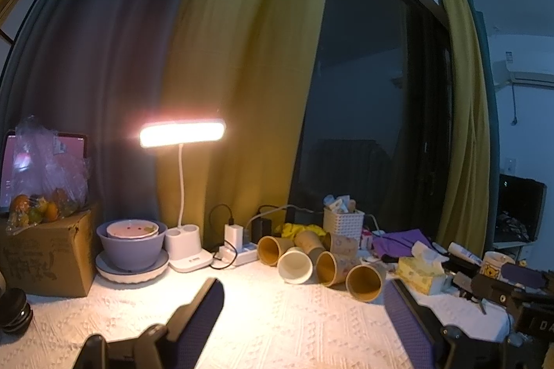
Should someone behind the camera, looking the same way, grab the bowl at pixel <132, 255> with their right or left hand to avoid reaching across their body?
=> left
If the desk lamp and the tan paper cup at pixel <272, 248> traded places in a tray, with the desk lamp moving to where the tan paper cup at pixel <272, 248> is, which way in the image would the desk lamp move, right or left?
=> right
From which side of the photo should a sideways-moving cover start so that the desk lamp stays visible longer than the white cup at pixel <294, 264>, left or right?
=> right
